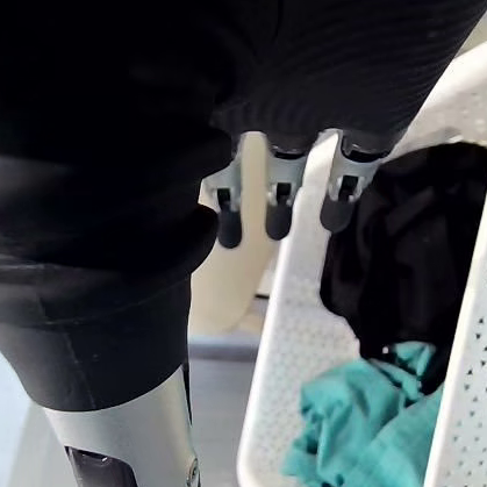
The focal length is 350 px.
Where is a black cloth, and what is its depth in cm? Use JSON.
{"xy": [395, 272], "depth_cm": 28.5}
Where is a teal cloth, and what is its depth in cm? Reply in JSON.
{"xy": [362, 451], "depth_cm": 26.8}
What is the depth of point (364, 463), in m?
0.250
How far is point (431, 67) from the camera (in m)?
0.062
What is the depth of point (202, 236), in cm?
6.1
